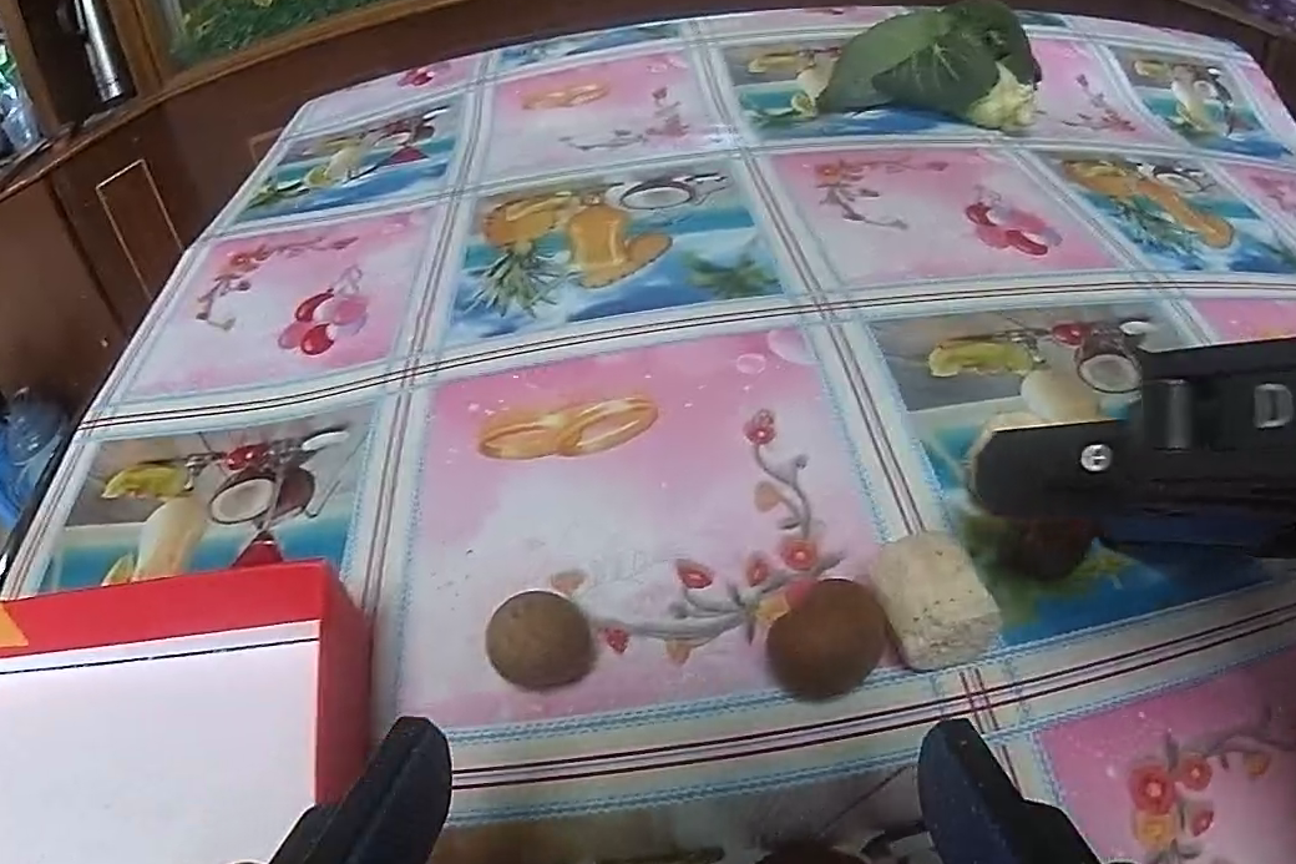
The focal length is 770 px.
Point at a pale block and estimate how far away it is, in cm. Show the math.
Location: (937, 604)
Opposite edges: (887, 619), (982, 580)
Size in pixels = sqrt((982 - 887)^2 + (619 - 580)^2) = 103 px
Real size ≈ 2.2 cm
Depth = focal length * real size / size in pixels = 770 * 2.2 / 103 = 16.4 cm
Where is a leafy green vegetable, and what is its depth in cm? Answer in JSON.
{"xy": [931, 55], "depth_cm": 35.2}
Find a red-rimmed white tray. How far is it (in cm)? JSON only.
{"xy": [59, 628], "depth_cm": 15.8}
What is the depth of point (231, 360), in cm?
26.8
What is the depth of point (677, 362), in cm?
24.2
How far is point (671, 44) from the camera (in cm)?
42.8
